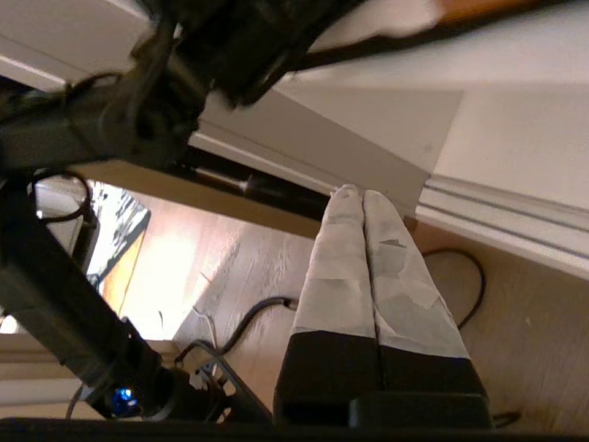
Euclidean distance the spot at pixel (534, 218) to the spot at pixel (21, 72) (centimeters): 77
the spot at pixel (284, 304) camera range (centimeters): 119
closer to viewer the spot at pixel (69, 50) vs the spot at pixel (242, 395): spot at pixel (69, 50)
